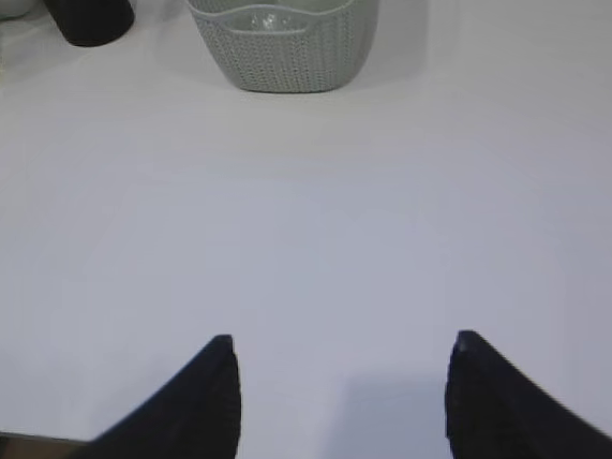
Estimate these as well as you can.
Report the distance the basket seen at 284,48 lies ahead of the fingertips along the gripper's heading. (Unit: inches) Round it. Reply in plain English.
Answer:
I'd say 15 in.
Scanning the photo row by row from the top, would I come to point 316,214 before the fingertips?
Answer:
Yes.
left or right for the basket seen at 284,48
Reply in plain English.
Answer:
That's left.
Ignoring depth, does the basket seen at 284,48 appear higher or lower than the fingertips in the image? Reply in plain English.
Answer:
In the image, the basket seen at 284,48 appears higher than the fingertips.
